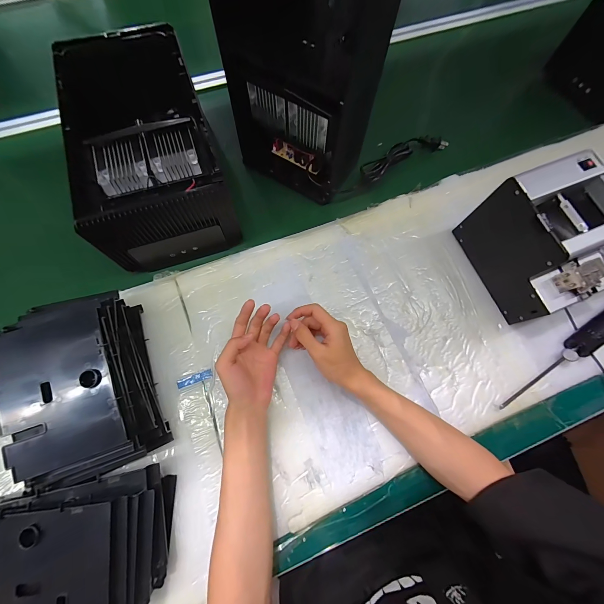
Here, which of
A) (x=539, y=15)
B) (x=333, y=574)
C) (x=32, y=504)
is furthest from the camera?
(x=539, y=15)

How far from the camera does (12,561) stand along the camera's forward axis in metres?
0.290

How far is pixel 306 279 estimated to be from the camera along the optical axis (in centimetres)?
45.7

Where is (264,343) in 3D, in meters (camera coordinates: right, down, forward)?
(-0.053, 0.060, 0.402)

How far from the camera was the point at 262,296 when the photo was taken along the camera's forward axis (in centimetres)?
44.9

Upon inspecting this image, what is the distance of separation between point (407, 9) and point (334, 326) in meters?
1.927

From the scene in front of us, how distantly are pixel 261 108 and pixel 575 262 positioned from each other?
515 mm

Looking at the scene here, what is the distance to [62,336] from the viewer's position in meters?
0.329

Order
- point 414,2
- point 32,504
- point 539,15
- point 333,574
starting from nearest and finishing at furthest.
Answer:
point 32,504 < point 333,574 < point 539,15 < point 414,2

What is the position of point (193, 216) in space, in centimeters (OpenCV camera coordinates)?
(-16.9, -13.2, 43.6)

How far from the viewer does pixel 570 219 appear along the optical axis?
1.192ft

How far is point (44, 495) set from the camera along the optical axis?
0.318 metres

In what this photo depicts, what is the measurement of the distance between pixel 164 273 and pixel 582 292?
2.042 feet

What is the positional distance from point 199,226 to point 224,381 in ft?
0.822

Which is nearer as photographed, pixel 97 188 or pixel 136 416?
pixel 136 416

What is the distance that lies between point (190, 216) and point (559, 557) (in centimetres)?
56.1

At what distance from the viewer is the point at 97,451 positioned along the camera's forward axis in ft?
1.039

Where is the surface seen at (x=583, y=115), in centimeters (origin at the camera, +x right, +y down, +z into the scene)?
(62.9, -41.6, 62.7)

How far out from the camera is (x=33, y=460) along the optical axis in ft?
1.012

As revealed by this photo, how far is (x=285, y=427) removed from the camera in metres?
0.392

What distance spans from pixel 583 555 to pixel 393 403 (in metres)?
0.189

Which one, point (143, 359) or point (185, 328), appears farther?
point (185, 328)

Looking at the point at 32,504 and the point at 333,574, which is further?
the point at 333,574
